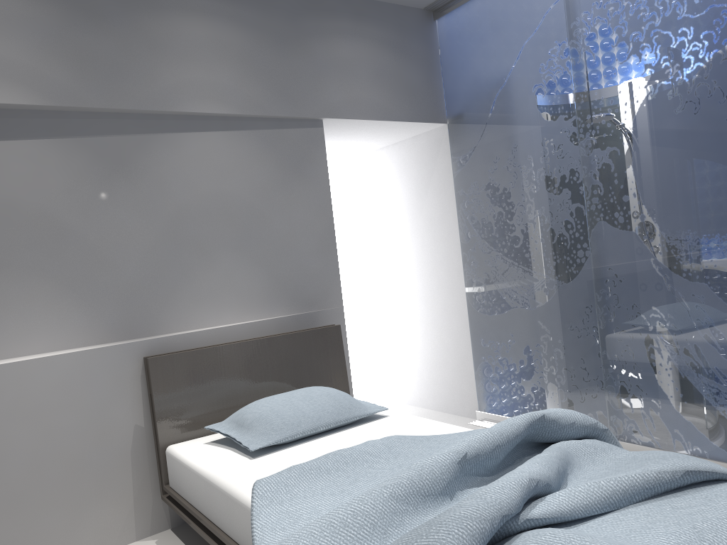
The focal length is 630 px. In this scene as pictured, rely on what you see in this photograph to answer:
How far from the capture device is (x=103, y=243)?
2.99 meters

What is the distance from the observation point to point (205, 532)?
7.97 ft

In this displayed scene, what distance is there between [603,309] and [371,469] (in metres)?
1.77

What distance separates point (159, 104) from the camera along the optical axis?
3.10 m

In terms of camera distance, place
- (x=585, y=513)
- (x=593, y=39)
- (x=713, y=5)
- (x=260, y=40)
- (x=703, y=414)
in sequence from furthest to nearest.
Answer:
(x=260, y=40) → (x=593, y=39) → (x=703, y=414) → (x=713, y=5) → (x=585, y=513)

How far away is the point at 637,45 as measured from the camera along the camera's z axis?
2.98 m

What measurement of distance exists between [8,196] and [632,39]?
296 cm

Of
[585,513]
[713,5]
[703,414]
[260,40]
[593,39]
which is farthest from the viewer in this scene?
[260,40]

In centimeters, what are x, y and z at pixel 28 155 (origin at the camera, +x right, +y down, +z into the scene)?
(-151, -52, 283)

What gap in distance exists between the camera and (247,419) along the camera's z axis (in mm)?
2673

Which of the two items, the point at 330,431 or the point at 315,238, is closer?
the point at 330,431

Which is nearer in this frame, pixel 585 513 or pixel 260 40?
pixel 585 513

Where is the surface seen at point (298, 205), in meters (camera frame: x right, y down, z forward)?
(-0.37, -0.38, 3.56)

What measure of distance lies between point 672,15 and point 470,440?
218 cm

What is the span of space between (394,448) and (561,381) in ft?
5.52

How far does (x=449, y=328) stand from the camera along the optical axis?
4.39 metres

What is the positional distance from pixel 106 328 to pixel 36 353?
31 centimetres

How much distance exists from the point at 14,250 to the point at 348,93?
6.54 feet

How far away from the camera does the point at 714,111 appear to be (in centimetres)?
271

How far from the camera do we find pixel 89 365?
2778 mm

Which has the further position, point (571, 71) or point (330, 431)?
point (571, 71)

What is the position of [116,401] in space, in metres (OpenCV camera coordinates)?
(-1.11, 0.58, 2.84)

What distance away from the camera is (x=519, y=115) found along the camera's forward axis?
365 centimetres
